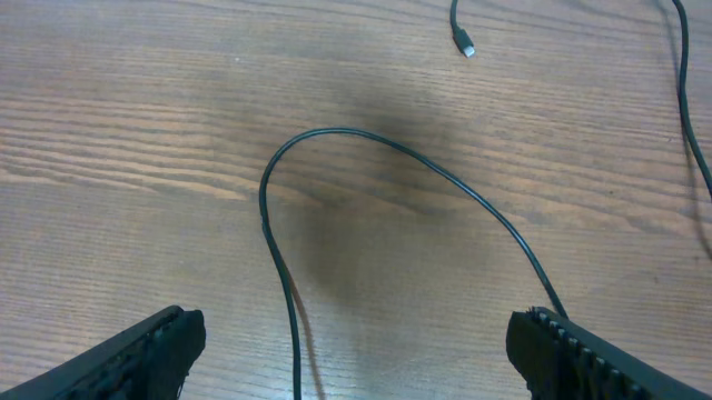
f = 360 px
Between point [504, 358] and point [293, 40], the one more in the foreground is point [504, 358].
Relative to the camera, point [674, 132] sits at a depth of 12.2 inches.
The estimated depth of point [297, 81] from the camera is 12.8 inches.
The distance from the camera to point [89, 178] is 11.6 inches.
